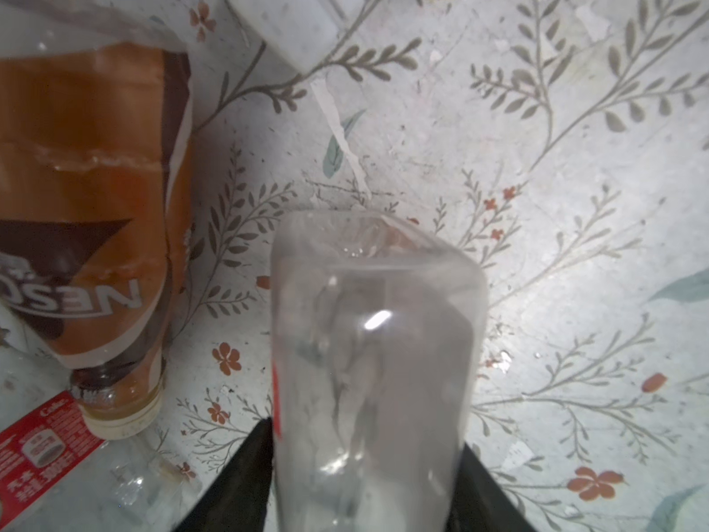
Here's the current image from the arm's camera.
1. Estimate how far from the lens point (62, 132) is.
6.7 centimetres
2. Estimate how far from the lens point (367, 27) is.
9.5 centimetres
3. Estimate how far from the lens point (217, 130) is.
11.6 centimetres
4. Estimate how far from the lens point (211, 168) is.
12.1 centimetres
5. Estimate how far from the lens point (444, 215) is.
10.6 centimetres
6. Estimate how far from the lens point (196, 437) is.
17.2 centimetres
